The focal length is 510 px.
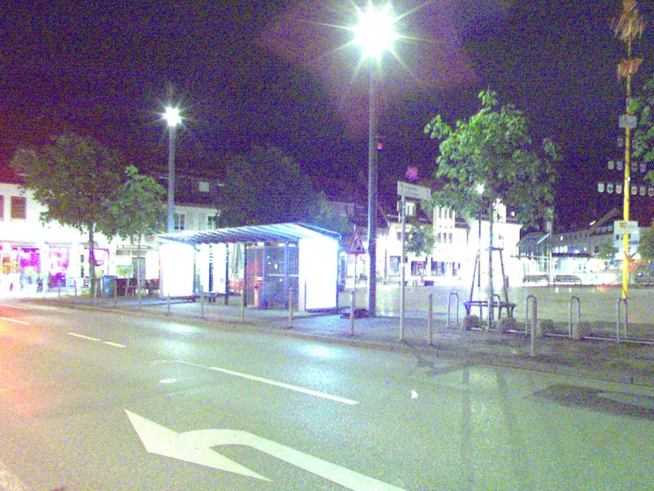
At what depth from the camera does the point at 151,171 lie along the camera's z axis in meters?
41.3

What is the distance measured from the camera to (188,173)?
4320cm

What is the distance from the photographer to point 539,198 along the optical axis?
11.0 metres

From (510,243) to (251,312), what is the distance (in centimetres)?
5324

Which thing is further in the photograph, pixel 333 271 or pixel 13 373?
pixel 333 271

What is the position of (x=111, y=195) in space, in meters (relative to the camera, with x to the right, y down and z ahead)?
(-11.28, -2.54, 28.25)

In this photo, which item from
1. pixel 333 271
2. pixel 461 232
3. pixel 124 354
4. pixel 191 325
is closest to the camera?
pixel 124 354

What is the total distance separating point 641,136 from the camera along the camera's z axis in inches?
353

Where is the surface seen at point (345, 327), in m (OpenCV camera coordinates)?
(0.45, 1.89, 11.99)

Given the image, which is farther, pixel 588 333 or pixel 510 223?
pixel 510 223

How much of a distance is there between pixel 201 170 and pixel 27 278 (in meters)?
15.7

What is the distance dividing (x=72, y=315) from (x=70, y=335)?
6.86m

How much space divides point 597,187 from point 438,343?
639 inches

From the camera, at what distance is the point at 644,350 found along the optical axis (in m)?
7.79

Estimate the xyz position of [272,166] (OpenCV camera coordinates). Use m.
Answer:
(-3.49, -5.04, 34.19)

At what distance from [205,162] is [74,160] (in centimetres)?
1908

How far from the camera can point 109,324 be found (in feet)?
47.0

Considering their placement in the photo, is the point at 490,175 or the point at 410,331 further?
the point at 490,175

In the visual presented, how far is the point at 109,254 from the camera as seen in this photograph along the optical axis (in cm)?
3892

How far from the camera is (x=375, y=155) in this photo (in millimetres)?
14147

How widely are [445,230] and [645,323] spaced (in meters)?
45.7

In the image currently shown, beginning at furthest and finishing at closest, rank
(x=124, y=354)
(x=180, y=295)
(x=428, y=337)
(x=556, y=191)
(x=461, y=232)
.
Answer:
(x=461, y=232), (x=180, y=295), (x=556, y=191), (x=428, y=337), (x=124, y=354)

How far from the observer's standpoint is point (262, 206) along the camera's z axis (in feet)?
107
